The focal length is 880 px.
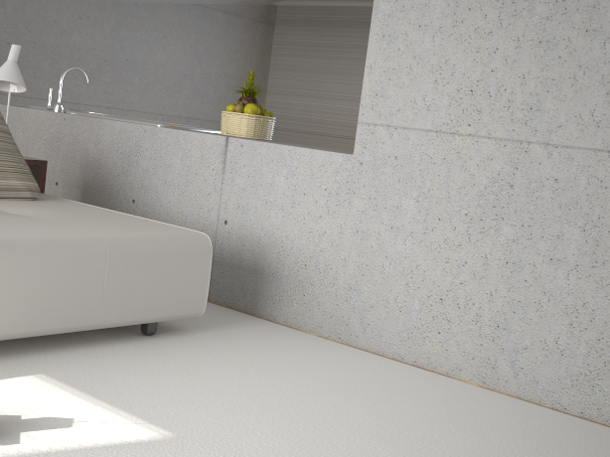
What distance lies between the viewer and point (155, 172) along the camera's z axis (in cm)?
569

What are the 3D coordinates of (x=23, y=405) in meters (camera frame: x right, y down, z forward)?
(-1.01, 0.64, 3.17)

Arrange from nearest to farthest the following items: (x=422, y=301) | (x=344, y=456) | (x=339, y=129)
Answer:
(x=344, y=456)
(x=422, y=301)
(x=339, y=129)

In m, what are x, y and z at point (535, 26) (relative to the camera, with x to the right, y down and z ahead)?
(1.07, -0.94, 4.05)

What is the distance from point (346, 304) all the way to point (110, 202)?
206 centimetres

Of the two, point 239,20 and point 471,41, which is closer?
point 471,41

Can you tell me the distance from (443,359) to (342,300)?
26.5 inches

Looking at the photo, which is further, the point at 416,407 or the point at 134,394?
the point at 416,407

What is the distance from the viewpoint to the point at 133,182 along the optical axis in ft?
19.1

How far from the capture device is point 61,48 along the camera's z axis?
27.0ft

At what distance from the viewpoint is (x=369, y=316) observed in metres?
4.65

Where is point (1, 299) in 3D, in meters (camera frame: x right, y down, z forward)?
(-1.24, 0.29, 3.58)

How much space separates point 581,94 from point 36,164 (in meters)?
3.29

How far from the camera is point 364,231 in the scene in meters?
4.67

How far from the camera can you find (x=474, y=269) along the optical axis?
14.0ft

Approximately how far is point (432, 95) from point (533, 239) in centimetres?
89

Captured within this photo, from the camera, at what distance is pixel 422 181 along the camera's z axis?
4.43 m

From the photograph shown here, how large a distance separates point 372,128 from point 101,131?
2.25 meters

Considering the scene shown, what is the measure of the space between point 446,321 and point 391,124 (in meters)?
1.05

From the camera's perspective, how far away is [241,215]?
17.1 ft

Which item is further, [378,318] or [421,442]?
[378,318]

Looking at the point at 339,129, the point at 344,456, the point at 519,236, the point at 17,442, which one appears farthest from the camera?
the point at 339,129

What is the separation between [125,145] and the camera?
19.3ft
